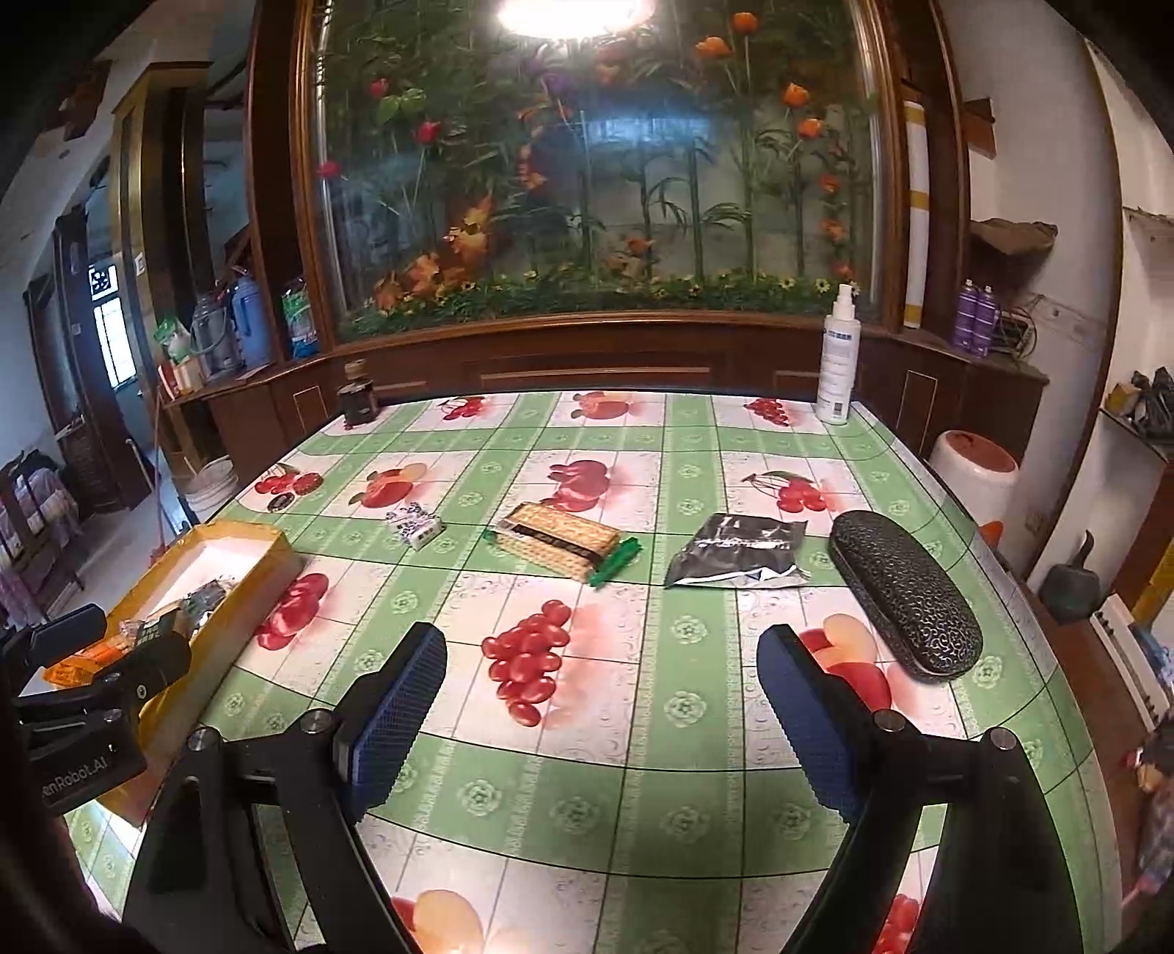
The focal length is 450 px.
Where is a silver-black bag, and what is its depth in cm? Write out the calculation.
Pixel: (738, 562)
Opposite edges: (682, 549), (798, 552)
Apparent span = √((798 − 682)² + (552 − 549)²) = 116 px
Real span ≈ 8.1 cm
Depth = focal length × real span ÷ apparent span = 450 × 8.1 ÷ 116 = 31.4 cm
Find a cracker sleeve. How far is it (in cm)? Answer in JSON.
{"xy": [560, 547], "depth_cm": 31.4}
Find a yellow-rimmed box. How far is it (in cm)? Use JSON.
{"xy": [241, 540], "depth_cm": 33.4}
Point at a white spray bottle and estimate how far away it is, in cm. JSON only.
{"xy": [837, 360], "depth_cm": 45.9}
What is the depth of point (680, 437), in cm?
48.9
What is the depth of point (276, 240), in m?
1.091
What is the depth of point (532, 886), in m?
0.146
